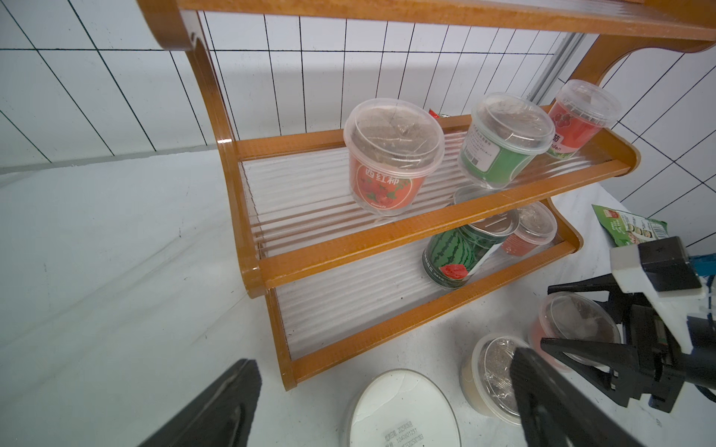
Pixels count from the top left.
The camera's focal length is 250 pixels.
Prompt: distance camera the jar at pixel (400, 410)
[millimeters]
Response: About 188 mm

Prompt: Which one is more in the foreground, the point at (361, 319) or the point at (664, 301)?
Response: The point at (664, 301)

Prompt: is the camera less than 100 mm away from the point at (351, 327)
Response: No

